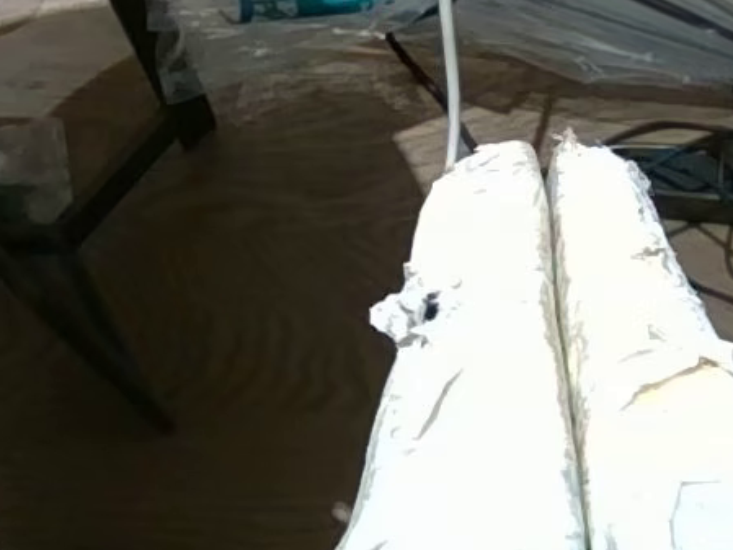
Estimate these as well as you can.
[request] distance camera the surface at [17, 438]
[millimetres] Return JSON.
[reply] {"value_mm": 737}
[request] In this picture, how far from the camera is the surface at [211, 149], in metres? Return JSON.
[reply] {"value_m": 0.798}
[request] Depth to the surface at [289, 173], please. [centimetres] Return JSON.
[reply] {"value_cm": 78.4}
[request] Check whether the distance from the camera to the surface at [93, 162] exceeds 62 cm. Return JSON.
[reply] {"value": true}
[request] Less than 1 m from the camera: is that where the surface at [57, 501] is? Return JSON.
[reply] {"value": true}
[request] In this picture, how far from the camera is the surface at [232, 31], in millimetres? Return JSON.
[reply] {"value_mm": 690}
